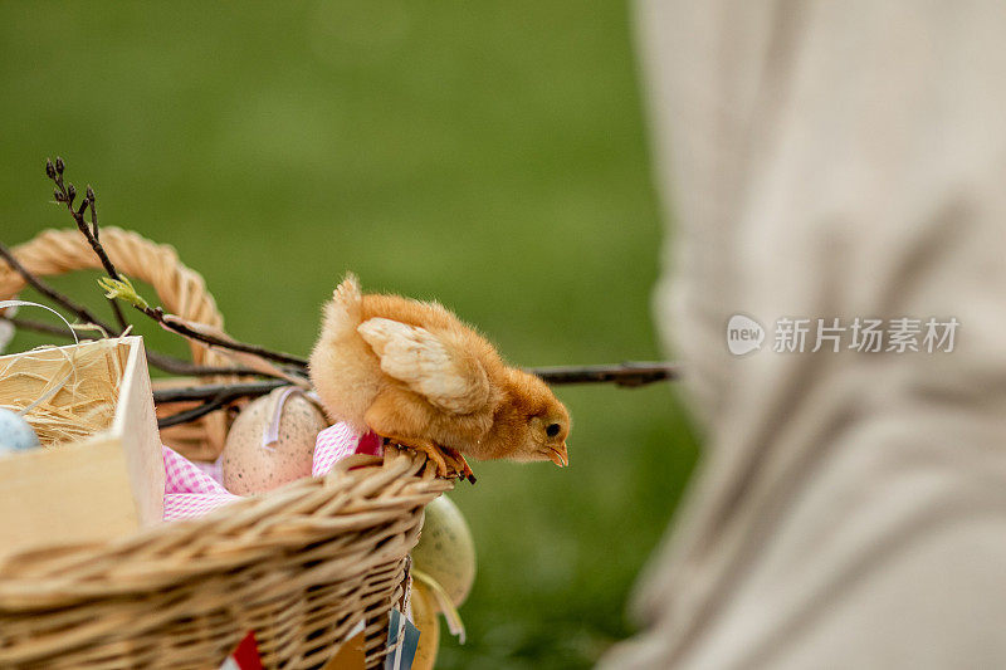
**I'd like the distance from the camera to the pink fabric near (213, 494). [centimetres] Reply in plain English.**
In camera coordinates, the pink fabric near (213, 494) has a depth of 53.0 cm.

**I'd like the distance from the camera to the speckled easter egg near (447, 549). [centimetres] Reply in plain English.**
In camera coordinates, the speckled easter egg near (447, 549) has a depth of 56.5 cm.

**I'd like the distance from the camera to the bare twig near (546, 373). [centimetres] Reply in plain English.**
In camera coordinates, the bare twig near (546, 373) has a depth of 59.1 cm.

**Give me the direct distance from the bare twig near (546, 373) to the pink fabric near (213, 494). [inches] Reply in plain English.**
The straight-line distance between the bare twig near (546, 373) and the pink fabric near (213, 494) is 5.8 in.

